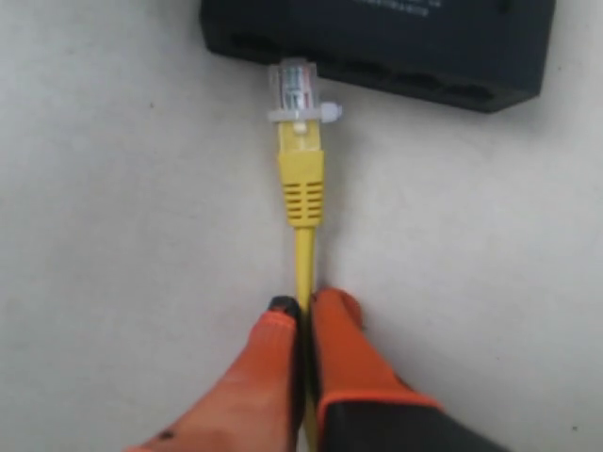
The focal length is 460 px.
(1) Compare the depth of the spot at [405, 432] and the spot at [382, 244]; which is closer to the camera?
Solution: The spot at [405, 432]
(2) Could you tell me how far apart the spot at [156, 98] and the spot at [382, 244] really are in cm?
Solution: 7.3 cm
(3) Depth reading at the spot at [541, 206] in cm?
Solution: 13.6 cm
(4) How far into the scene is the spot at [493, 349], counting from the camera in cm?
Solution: 13.4 cm
